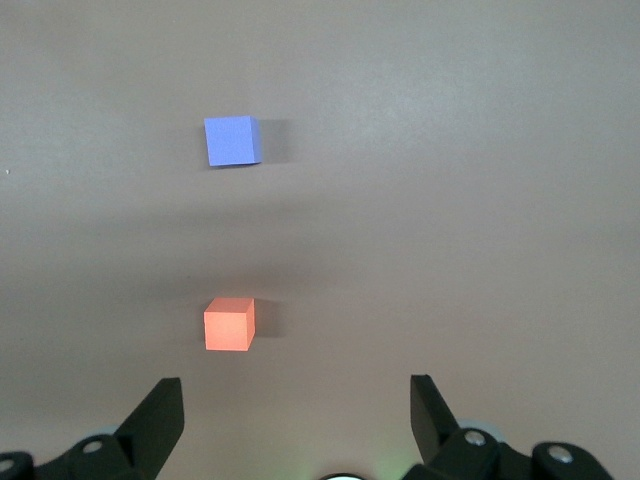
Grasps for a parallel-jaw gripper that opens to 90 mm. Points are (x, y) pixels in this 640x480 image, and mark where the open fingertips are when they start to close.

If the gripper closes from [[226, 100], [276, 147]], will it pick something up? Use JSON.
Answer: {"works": false, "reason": "slips"}

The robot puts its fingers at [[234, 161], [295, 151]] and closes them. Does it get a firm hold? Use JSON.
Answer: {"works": false, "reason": "finger_hits_object"}

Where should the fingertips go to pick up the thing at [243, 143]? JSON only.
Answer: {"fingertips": [[214, 113], [261, 162]]}

